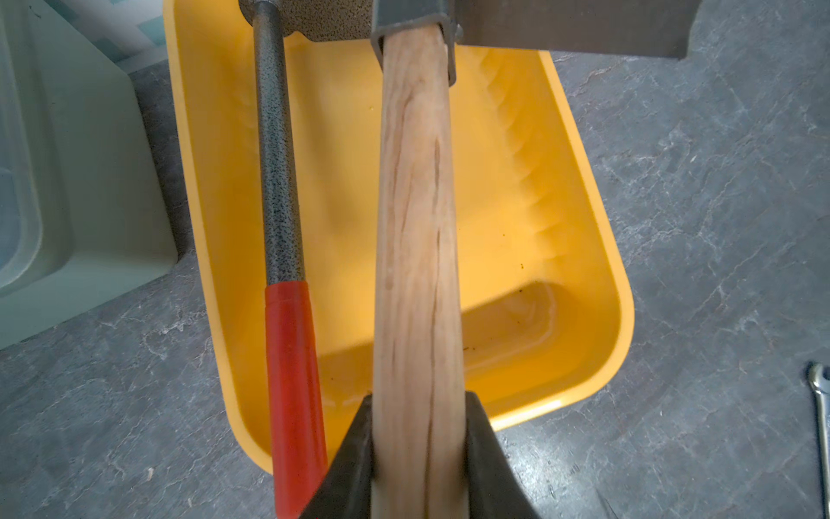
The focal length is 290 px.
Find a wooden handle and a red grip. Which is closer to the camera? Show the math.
Wooden handle: pixel (419, 420), depth ≈ 7.2 cm
Red grip: pixel (298, 437), depth ≈ 14.9 cm
Compare the depths: 7.2 < 14.9
Closer: wooden handle
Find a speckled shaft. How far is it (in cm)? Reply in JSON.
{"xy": [281, 206], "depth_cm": 18.8}
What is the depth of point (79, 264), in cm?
17.0
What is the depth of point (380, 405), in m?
0.075
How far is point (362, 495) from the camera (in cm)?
6.7
